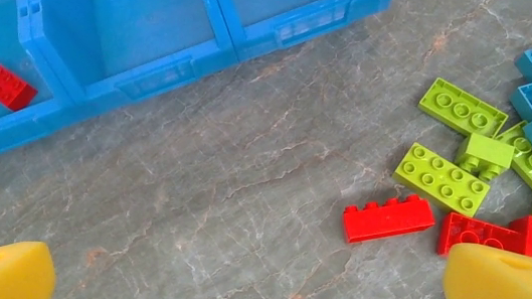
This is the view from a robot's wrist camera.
Scanning the photo from its left edge to its right, does the centre come before or after the lime brick located at [422, 171]?
Options: before | after
Answer: before
With y measured downward from the top of the image, whose center has the lower y number, the red lego located at [375, 221] or the lime brick located at [422, 171]?
Options: the red lego | the lime brick
Answer: the lime brick
